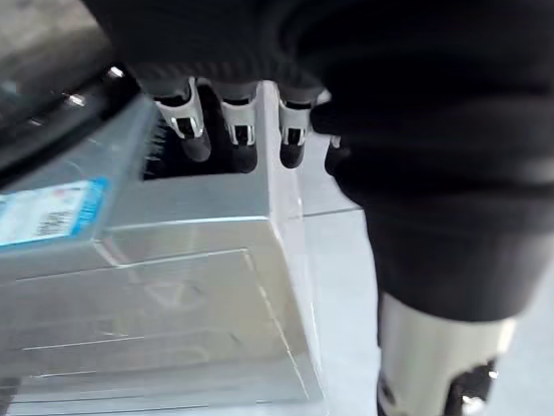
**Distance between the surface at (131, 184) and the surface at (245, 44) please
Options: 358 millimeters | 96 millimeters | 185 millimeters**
185 millimeters

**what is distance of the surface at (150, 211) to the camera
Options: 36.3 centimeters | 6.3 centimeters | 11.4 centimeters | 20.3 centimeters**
20.3 centimeters

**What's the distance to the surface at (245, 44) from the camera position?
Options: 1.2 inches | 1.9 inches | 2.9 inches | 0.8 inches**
2.9 inches

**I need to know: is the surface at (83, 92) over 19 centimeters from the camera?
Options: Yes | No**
Yes

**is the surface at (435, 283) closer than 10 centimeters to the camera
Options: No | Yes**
Yes

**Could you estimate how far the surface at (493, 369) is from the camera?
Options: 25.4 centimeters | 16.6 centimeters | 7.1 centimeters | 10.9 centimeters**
7.1 centimeters

